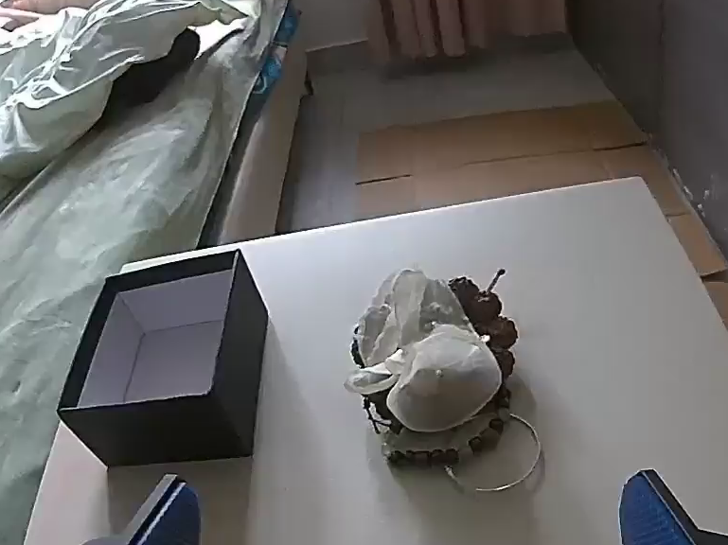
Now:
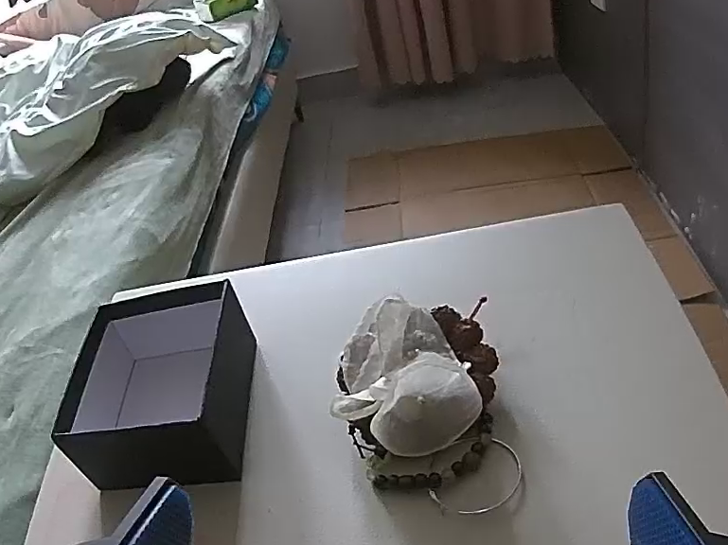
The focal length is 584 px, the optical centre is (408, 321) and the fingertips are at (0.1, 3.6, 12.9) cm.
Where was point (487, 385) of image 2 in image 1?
[506, 358]
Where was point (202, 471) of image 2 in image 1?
[212, 448]
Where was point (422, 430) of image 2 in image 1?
[440, 404]
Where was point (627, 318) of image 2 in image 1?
[647, 293]
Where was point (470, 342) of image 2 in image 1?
[488, 315]
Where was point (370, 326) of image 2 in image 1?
[386, 298]
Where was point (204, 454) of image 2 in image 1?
[214, 429]
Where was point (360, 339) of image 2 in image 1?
[375, 311]
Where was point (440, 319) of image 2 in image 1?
[458, 291]
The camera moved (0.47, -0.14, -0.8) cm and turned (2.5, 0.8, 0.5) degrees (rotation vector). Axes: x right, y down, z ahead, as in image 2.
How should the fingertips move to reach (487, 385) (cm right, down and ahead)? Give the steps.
Match in image 1: (506, 358)
Lens distortion: too large to triangulate
Estimated depth ≈ 31.9 cm
Right of the camera = (x - centre x) * depth / focal length = (487 - 408) * 31.9 / 584 = 4.3 cm
Down from the camera = (y - centre y) * depth / focal length = (385 - 321) * 31.9 / 584 = 3.5 cm
Offset = (right, down, depth) - fingertips = (4.3, 3.5, 31.9) - (0.1, 3.6, 12.9) = (4.2, -0.1, 19.0) cm
Would closing now pinch that exact spot? no
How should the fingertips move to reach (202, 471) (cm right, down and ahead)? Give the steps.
Match in image 1: (212, 448)
Lens distortion: too large to triangulate
Estimated depth ≈ 31.2 cm
Right of the camera ≈ -11.8 cm
Down from the camera ≈ 8.6 cm
Offset = (right, down, depth) - fingertips = (-11.8, 8.6, 31.2) - (0.1, 3.6, 12.9) = (-11.9, 5.0, 18.3) cm
Would closing now pinch that exact spot? no
